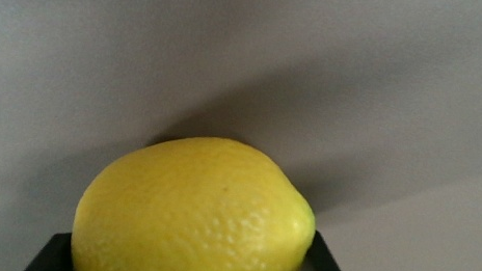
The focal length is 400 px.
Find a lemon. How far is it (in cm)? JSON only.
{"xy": [194, 231], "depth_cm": 11.1}
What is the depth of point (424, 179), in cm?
16.0
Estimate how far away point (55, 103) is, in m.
0.150
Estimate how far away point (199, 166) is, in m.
0.123
